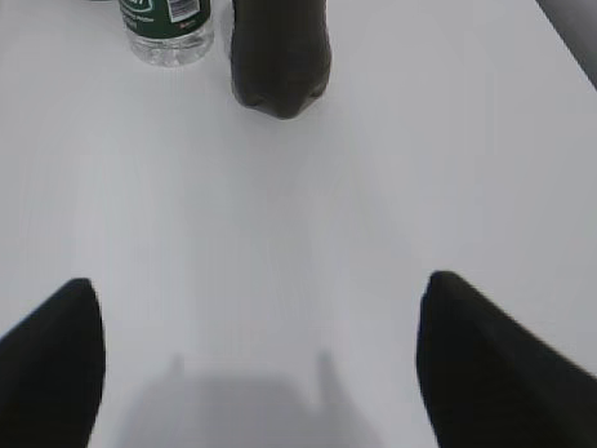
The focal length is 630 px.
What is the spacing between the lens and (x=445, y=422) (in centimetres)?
11.4

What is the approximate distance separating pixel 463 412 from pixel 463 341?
1.1cm

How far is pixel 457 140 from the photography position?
0.390 metres

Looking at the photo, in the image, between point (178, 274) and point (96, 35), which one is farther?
point (96, 35)

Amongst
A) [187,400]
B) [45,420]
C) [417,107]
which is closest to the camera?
[45,420]

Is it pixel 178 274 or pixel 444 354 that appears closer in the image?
pixel 444 354

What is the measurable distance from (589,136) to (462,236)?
4.44 inches

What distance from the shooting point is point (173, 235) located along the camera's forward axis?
0.350 metres

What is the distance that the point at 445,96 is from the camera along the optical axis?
1.345 ft

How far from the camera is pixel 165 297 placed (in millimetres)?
329

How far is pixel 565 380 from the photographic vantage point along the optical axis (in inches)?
3.42

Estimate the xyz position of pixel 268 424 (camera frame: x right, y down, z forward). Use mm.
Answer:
(-14, 92, 296)

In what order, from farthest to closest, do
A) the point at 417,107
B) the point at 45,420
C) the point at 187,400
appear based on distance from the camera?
the point at 417,107
the point at 187,400
the point at 45,420

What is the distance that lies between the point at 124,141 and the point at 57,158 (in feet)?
0.135

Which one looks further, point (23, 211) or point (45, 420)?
point (23, 211)

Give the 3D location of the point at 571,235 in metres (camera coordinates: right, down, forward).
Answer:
(0.149, 0.006, 0.355)

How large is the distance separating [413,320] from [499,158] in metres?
0.123

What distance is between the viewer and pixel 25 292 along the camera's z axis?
0.329 m

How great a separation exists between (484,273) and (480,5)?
0.715 feet

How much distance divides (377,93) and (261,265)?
14.6 cm

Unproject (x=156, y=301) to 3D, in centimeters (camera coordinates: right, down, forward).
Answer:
(-7.4, 4.0, 32.8)

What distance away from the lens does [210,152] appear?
0.382 metres

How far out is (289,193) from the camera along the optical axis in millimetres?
367
